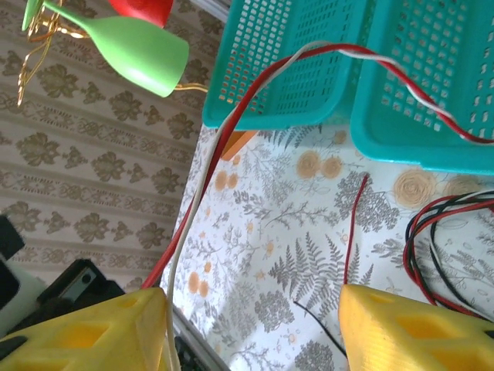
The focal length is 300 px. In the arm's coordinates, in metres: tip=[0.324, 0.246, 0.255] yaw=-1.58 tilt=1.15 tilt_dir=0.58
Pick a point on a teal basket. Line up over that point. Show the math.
Teal basket: pixel (441, 40)
Spot straight below the gripper: (491, 308)
Gap right in the picture: about 0.039 m (measured in the arm's xy plane; from this camera angle, the point appears left of the landing spot)
Gap up in the picture: about 0.221 m
Picture right, in the arm's axes = (cos(yaw), sin(yaw)) = (cos(-1.58), sin(-1.58)) = (-0.009, -1.000)
Picture up, in the arm's axes = (-sin(yaw), cos(yaw)) = (1.000, -0.009)
Move = gap right * picture right + gap up * picture up = 0.039 * (-0.009, -1.000) + 0.221 * (1.000, -0.009) = (0.221, -0.041) m
Target = tip + move = (0.324, 0.246) + (0.221, -0.041) = (0.545, 0.205) m
Length of the move = sqrt(0.221^2 + (-0.041)^2) = 0.225 m
Lined up already (within 0.02 m)? 0.225 >= 0.02, so no
